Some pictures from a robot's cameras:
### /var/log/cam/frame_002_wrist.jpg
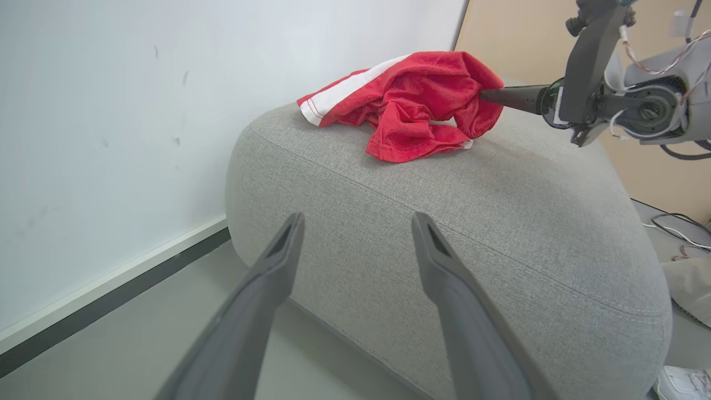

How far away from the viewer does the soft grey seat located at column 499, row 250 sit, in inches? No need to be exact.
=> 10 inches
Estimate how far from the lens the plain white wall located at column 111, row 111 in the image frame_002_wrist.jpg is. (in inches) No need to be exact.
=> 13 inches
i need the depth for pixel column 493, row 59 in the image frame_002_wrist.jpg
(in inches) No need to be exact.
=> 44 inches
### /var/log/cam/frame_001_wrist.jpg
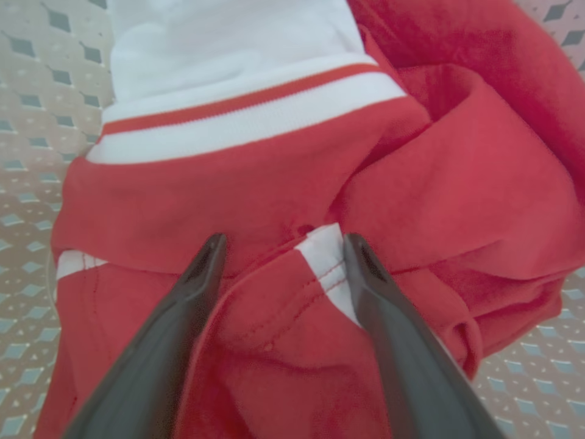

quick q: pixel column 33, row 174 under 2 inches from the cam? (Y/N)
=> N
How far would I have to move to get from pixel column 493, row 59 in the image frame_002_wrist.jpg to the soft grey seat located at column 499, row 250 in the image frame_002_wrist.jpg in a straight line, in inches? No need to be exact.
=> 47 inches
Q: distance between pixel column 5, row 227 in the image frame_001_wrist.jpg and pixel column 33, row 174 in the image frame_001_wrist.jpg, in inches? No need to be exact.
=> 1 inch
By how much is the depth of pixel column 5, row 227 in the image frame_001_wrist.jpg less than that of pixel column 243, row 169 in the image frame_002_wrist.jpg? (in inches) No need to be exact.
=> 9 inches
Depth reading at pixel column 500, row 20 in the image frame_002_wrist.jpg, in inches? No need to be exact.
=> 41 inches
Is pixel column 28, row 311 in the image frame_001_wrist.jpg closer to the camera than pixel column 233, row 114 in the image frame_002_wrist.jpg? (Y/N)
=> Y
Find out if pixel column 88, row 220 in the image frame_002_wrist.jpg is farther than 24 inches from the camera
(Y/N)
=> N
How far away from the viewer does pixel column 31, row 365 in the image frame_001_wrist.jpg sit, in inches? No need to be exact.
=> 5 inches
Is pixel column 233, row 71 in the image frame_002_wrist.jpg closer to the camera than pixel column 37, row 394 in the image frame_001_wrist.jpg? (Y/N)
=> N
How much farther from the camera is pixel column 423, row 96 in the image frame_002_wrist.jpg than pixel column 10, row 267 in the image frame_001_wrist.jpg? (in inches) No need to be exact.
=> 8 inches
